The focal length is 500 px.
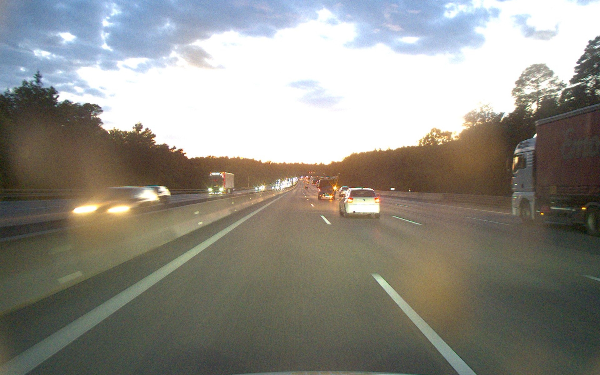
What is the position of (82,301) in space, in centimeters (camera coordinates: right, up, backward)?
(-288, -145, -653)

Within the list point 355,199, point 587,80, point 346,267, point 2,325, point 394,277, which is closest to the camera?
point 2,325

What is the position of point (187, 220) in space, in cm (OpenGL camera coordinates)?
(-378, -109, -1619)

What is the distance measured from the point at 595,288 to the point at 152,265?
24.7 ft

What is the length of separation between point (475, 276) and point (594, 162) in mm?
10046

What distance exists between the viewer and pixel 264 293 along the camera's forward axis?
281 inches

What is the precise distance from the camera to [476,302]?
22.1 ft

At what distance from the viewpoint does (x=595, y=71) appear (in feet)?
220

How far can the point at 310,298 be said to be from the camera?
22.4ft

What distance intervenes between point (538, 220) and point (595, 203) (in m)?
3.15

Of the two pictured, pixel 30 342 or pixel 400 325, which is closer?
pixel 30 342

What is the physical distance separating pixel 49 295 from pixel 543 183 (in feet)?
59.6

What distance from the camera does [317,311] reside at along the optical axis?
6147 millimetres

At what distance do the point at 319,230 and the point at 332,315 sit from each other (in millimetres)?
11364

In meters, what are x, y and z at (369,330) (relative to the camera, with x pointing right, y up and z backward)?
(0.70, -1.50, -5.45)

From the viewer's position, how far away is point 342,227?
60.7 ft

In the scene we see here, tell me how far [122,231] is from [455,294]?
6563mm

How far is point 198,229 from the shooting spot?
17052mm

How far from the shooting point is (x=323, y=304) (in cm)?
654

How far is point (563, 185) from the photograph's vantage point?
1813 centimetres

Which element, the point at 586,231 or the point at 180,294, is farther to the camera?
the point at 586,231

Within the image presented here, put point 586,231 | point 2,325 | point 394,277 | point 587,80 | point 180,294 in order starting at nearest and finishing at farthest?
point 2,325
point 180,294
point 394,277
point 586,231
point 587,80
